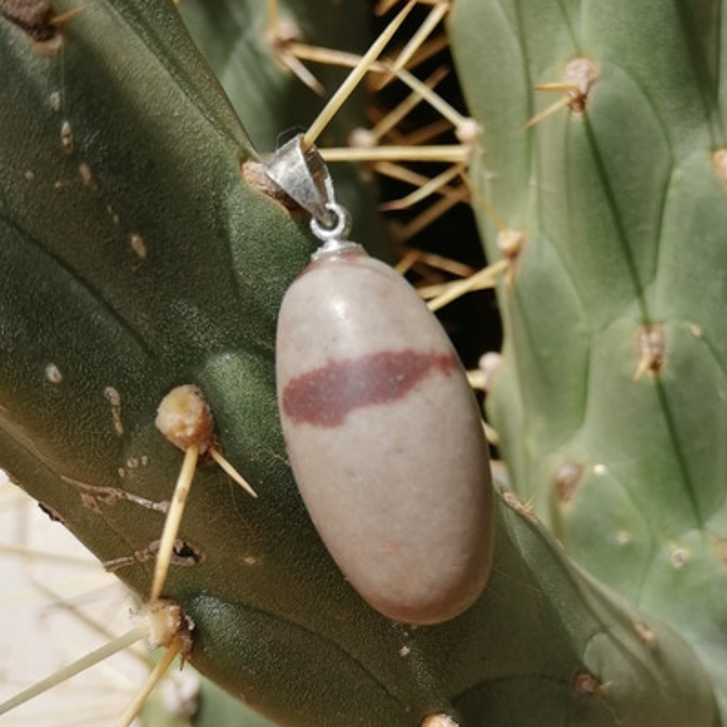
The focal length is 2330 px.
Going by depth from the camera, is point 569,31 the nearer one relative to point 239,261?
No.

How far is the silver bail at 305,179 from me, looking through this camera in cm? Tell me briefly.
19 centimetres, roughly.

How far away does the pendant at 378,421 sit from the point where this was shot in cm? Answer in a sentence.
The pendant at 378,421 sits about 18 centimetres away.

Does the gap between the lens and point 359,645 exceed 9 centimetres?
Yes.

